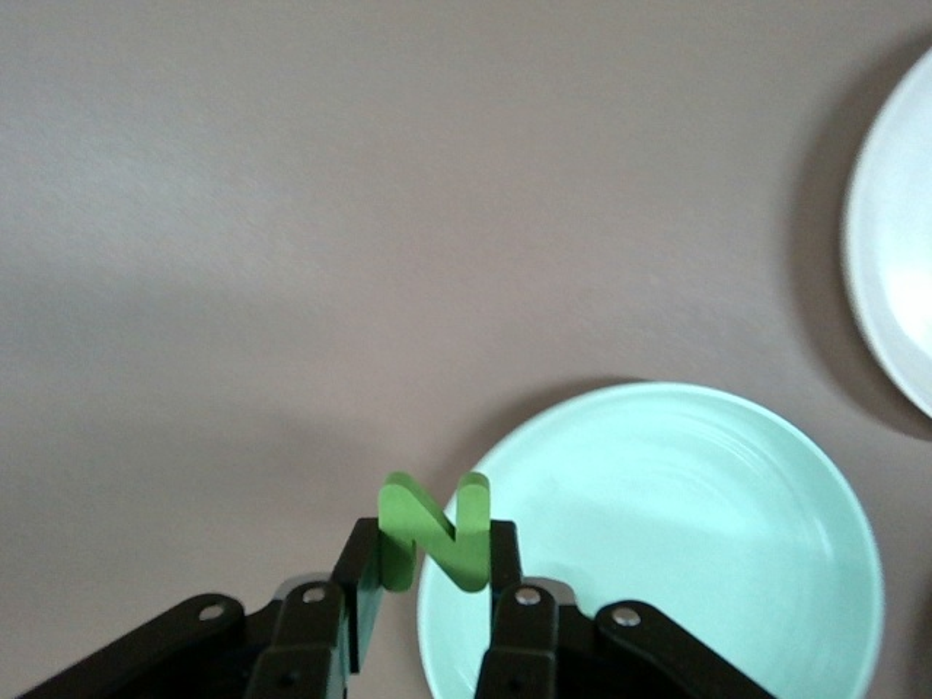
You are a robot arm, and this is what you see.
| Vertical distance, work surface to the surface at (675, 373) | 0.0 cm |
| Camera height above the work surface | 25.2 cm |
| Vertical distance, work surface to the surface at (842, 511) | 2.2 cm |
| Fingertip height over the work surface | 9.1 cm |
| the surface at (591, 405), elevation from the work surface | 2.0 cm |
